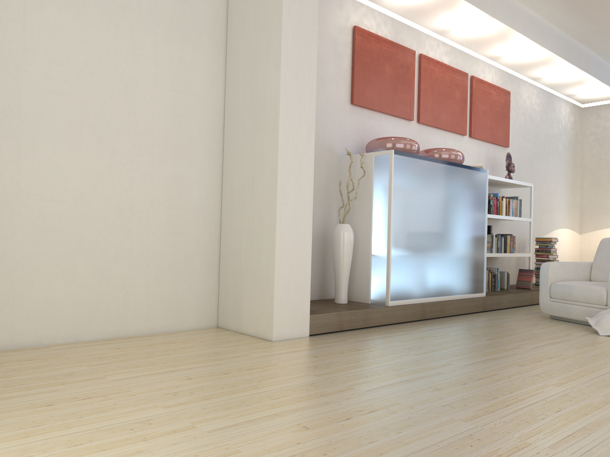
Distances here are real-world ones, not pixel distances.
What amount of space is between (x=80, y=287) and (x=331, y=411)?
2126mm

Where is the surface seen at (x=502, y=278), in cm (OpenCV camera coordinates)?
(250, 64, 674)

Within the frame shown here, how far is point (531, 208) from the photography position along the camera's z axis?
7045mm

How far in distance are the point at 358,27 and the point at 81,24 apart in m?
2.79

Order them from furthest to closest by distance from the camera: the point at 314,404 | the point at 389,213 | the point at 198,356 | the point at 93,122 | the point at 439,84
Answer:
1. the point at 439,84
2. the point at 389,213
3. the point at 93,122
4. the point at 198,356
5. the point at 314,404

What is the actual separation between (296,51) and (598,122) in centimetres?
730

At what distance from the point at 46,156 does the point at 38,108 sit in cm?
31

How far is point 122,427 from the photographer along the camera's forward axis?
6.67ft

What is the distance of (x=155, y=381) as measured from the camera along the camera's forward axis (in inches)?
106

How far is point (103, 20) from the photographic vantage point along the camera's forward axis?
12.1ft

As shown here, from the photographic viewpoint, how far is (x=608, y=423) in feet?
7.36

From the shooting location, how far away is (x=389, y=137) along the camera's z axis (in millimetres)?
5062

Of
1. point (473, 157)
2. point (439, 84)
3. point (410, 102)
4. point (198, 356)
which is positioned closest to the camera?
point (198, 356)

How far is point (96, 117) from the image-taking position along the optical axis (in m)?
3.67

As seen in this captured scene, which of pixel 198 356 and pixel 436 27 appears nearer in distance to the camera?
pixel 198 356

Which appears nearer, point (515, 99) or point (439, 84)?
point (439, 84)

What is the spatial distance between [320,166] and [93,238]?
224 centimetres

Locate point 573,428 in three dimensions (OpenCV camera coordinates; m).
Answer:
(1.10, 0.82, 2.17)

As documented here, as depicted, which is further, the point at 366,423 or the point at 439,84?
the point at 439,84

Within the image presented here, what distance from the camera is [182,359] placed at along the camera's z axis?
3.19 metres

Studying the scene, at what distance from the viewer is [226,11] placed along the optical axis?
4374mm

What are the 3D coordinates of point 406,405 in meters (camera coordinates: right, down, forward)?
(0.46, 0.80, 2.42)

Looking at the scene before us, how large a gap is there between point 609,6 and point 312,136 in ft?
15.1
